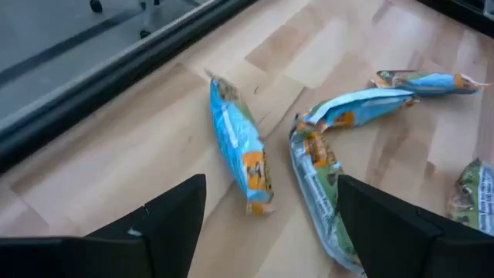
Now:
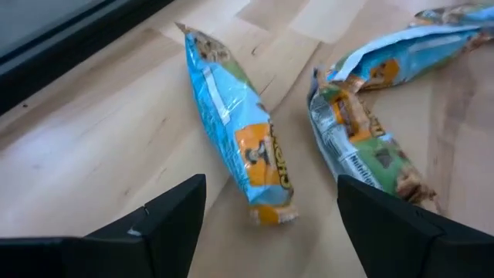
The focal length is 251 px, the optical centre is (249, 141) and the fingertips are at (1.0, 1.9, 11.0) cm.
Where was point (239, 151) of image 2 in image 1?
[243, 168]
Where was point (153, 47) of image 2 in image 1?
[183, 79]
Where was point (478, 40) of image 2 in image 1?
[411, 102]
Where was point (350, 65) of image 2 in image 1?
[320, 113]
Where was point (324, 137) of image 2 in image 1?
[297, 162]
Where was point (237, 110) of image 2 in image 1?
[243, 139]
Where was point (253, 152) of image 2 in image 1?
[252, 169]
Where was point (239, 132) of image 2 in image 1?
[244, 155]
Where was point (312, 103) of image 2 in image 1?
[292, 138]
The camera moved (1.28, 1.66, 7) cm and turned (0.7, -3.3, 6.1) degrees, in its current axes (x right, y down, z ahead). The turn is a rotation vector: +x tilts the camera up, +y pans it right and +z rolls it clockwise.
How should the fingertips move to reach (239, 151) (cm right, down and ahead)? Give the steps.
Same point in image 1: (243, 168)
Lens distortion: small
With the camera's turn undone = (243, 168) rotated by (-0.7, 3.3, -6.1) degrees = (261, 171)
Shift in x = 261 - 239 = 22 px
Pixels from centre = 261 - 249 = 12 px
Depth = (focal length × move right - pixels from centre × move ahead) / shift = (251 × 1.28 - 12 × 7) / 22 = (321.28 - 84) / 22 = 237.28 / 22 = 10.8 cm
Right of the camera = (x - centre x) × depth / focal length = (239 - 249) × 10.8 / 251 = -0.4 cm
Down from the camera = (y - centre y) × depth / focal length = (151 - 141) × 10.8 / 251 = 0.4 cm
Offset = (right, down, depth) - fingertips = (-0.4, 0.4, 10.8) - (1.0, 1.9, 11.0) = (-1.4, -1.5, -0.2) cm
Between the fingers? maybe
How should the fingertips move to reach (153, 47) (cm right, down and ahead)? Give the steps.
Same point in image 1: (183, 79)
Lens distortion: small
With the camera's turn undone = (183, 79) rotated by (-0.7, 3.3, -6.1) degrees = (192, 90)
Shift in y = 90 - 47 = 43 px
Pixels from centre = 90 - 141 = -51 px
Depth = (focal length × move down - pixels from centre × move ahead) / shift = (251 × 1.66 - (-51) × 7) / 43 = (416.66 - (-357)) / 43 = 773.66 / 43 = 18.0 cm
Right of the camera = (x - centre x) × depth / focal length = (153 - 249) × 18.0 / 251 = -6.9 cm
Down from the camera = (y - centre y) × depth / focal length = (47 - 141) × 18.0 / 251 = -6.7 cm
Offset = (right, down, depth) - fingertips = (-6.9, -6.7, 18.0) - (1.0, 1.9, 11.0) = (-7.9, -8.6, 7.0) cm
Between the fingers? no
